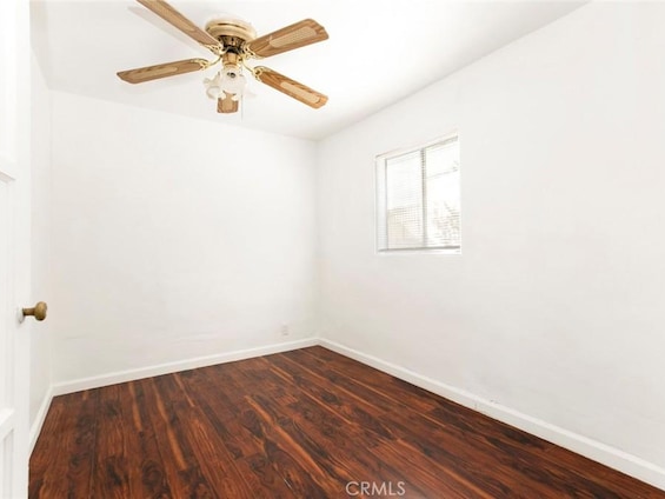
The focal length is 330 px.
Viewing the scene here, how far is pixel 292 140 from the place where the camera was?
12.7ft

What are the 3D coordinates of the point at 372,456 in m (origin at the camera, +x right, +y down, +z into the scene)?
(0.22, 1.12, 1.79)

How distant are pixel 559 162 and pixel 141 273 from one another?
3299mm

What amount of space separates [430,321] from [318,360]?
1.32 meters

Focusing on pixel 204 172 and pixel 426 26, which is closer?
pixel 426 26

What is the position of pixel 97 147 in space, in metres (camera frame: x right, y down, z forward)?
(-2.01, -0.87, 2.79)

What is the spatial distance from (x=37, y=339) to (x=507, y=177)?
10.5ft

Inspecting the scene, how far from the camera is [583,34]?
5.93ft

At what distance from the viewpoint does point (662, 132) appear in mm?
1557

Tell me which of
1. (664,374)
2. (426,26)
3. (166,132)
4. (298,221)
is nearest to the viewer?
(664,374)

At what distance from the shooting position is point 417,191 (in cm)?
293

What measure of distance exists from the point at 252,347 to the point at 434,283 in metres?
2.07

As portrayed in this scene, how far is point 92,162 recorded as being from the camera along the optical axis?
2.77m

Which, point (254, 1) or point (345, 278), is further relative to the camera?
point (345, 278)

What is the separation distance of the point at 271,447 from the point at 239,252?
2.06 metres

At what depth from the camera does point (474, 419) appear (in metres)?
2.18

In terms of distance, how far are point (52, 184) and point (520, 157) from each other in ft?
11.4

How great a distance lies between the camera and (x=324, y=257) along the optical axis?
3956 mm

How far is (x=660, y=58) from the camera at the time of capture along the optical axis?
156 centimetres

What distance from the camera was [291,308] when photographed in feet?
12.6

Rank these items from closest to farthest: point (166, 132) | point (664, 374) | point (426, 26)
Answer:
point (664, 374)
point (426, 26)
point (166, 132)

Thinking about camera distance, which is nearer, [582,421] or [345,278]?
[582,421]

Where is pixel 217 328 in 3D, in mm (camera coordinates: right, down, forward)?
(-1173, 807, 3331)
